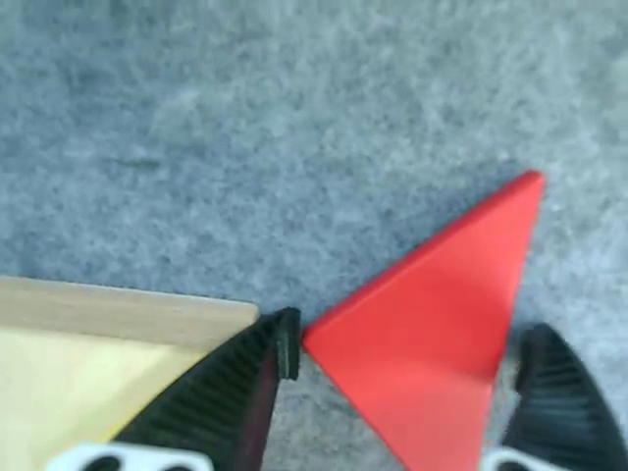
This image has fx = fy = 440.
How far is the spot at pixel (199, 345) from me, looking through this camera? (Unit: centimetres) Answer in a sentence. Seen from the camera, the spot at pixel (199, 345) lies at a depth of 11.1 cm.
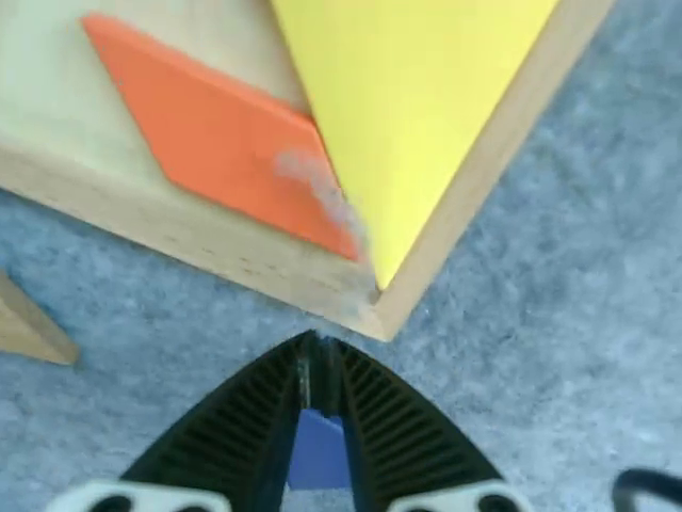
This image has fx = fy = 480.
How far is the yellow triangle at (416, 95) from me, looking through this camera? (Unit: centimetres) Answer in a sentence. Seen from the camera, the yellow triangle at (416, 95) lies at a depth of 9.6 cm.
